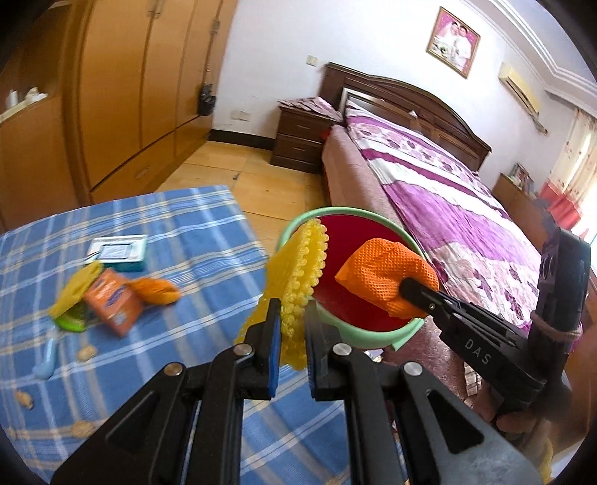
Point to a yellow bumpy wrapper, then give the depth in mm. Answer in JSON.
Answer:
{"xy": [298, 269], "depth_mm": 121}

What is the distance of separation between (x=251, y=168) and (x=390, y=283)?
1721mm

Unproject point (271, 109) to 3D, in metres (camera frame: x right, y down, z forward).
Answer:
(-0.215, -1.249, 1.813)

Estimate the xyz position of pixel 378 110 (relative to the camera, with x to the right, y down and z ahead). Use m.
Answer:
(0.725, -1.194, 1.667)

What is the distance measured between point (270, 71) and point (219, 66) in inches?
17.65

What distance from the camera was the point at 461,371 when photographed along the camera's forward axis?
0.320m

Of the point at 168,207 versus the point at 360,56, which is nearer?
the point at 168,207

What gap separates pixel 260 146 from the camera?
204.4cm

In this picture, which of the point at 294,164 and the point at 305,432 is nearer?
the point at 305,432

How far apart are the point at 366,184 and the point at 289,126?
1.016 metres

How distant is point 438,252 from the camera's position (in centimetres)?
54.7

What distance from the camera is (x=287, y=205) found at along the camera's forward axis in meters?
1.454

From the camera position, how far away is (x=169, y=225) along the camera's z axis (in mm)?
311

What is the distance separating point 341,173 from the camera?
1203mm

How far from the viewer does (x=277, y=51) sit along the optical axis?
4.675 feet

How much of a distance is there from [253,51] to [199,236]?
200.8 cm

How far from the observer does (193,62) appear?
3.296 ft
